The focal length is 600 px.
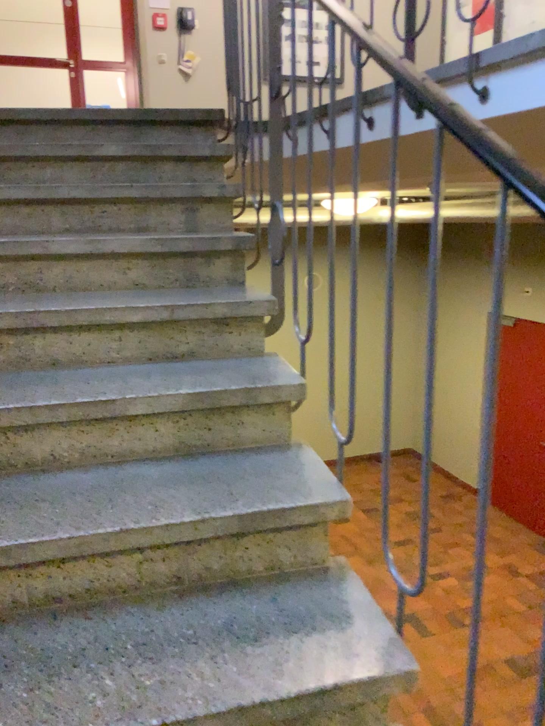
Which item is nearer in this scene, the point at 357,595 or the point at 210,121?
the point at 357,595

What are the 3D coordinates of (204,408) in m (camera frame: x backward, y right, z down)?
(-1.44, -0.16, 0.13)

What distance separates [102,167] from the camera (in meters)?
2.27

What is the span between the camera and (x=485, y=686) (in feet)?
13.5

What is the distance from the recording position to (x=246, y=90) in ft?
6.89

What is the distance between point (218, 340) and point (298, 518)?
66 centimetres

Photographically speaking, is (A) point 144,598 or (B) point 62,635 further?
(A) point 144,598

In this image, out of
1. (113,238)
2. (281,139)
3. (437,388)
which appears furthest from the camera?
(113,238)

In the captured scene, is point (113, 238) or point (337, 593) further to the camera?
point (113, 238)

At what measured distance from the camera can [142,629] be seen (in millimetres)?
1096

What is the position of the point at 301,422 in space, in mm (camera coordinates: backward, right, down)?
(-1496, 73, 168)

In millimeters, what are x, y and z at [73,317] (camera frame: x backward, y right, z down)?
(-1618, -530, -100)

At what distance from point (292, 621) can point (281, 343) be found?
2.82ft

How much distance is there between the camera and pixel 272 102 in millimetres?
1651

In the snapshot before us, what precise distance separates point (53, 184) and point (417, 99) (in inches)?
53.1

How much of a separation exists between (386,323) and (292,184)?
1.52 m

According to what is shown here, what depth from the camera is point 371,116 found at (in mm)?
2127

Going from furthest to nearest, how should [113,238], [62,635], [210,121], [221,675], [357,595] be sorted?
[210,121] > [113,238] > [357,595] > [62,635] > [221,675]

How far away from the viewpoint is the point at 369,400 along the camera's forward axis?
1325 millimetres

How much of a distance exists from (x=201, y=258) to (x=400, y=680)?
1.35 m

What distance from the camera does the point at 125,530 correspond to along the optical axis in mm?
1136

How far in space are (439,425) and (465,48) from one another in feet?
3.59

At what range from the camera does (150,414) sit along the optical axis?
1417 mm
